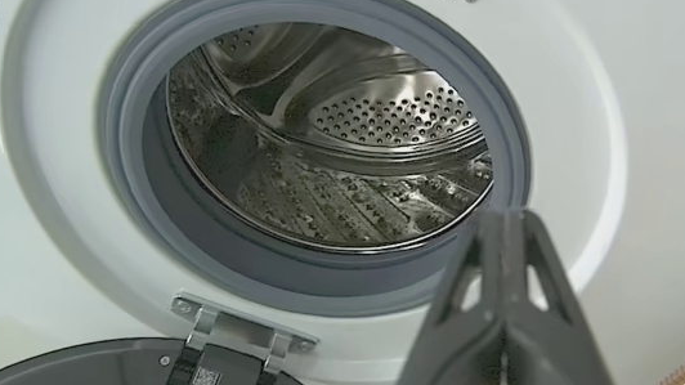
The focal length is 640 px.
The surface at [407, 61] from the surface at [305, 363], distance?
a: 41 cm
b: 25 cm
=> a
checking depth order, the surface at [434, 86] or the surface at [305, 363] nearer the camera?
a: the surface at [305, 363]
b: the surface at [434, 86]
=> a
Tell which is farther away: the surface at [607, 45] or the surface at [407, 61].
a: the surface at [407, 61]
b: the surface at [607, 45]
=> a
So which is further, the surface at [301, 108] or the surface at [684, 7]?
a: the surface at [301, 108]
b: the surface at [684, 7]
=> a
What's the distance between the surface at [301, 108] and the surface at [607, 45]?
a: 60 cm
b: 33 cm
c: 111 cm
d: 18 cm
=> a
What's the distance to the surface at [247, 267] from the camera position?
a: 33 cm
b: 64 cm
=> b
